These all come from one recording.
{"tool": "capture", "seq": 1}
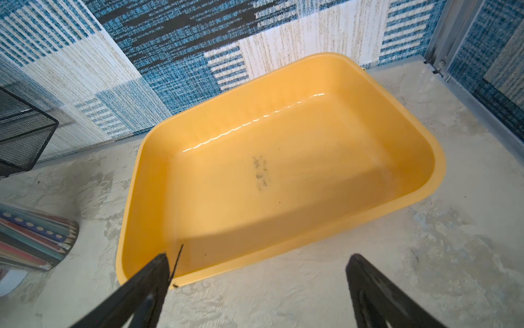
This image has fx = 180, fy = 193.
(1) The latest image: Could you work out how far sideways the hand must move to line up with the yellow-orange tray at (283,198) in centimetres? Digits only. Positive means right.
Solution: 3.4
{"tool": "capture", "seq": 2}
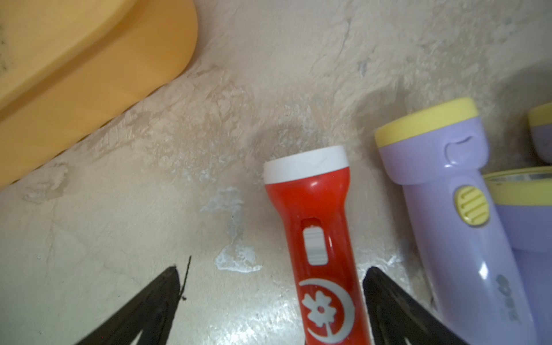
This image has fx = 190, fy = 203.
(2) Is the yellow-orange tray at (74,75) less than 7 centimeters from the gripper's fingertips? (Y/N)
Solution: N
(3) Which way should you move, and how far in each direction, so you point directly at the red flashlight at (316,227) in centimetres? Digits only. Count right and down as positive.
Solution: [1.9, -2.6]
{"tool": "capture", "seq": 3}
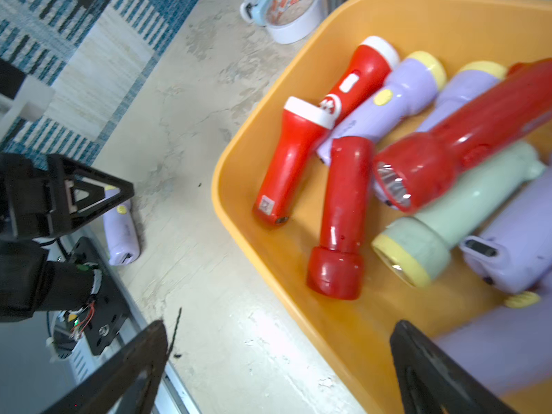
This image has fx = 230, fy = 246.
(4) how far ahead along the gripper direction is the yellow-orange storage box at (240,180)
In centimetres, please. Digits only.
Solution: 17.3
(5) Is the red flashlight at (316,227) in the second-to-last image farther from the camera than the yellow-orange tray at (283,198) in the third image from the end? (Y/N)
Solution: N
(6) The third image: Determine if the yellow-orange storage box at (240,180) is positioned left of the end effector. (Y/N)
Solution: Y
